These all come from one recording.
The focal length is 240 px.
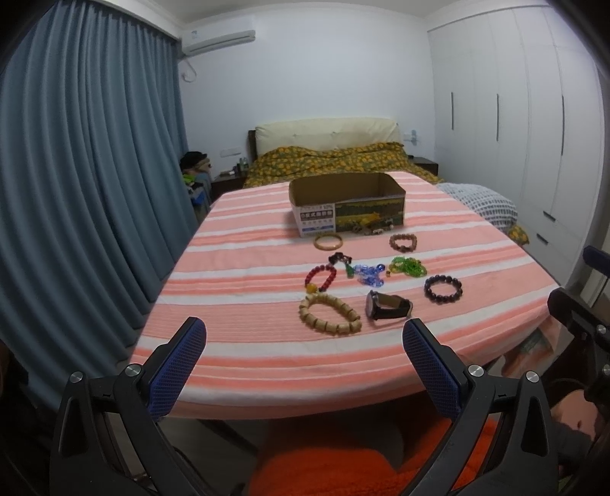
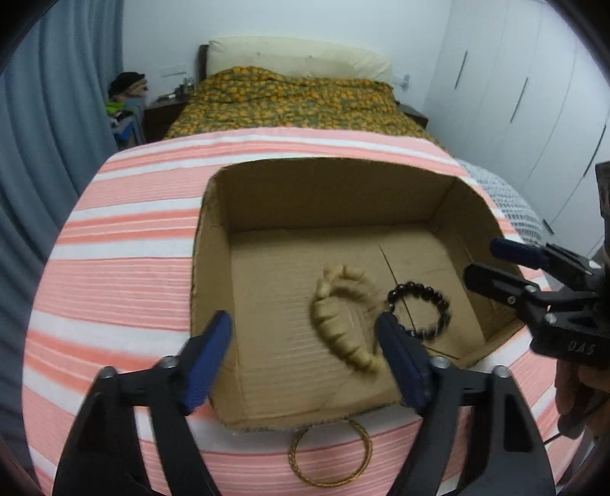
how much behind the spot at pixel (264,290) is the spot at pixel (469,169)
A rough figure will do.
0.6 metres
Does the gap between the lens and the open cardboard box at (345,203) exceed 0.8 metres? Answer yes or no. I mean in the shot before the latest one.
no
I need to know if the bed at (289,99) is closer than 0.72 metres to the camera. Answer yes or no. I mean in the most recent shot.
no
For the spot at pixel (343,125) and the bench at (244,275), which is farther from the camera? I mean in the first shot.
the spot at pixel (343,125)
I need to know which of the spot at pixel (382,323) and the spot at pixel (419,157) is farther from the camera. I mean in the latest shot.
the spot at pixel (419,157)
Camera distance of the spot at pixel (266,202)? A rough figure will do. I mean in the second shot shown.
0.2 metres
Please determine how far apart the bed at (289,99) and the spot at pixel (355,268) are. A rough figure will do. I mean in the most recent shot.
1.7 metres
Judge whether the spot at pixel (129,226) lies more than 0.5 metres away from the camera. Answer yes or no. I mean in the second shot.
no
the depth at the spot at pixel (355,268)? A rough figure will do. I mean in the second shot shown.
0.2 metres
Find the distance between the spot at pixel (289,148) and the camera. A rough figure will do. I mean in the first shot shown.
2.3 metres
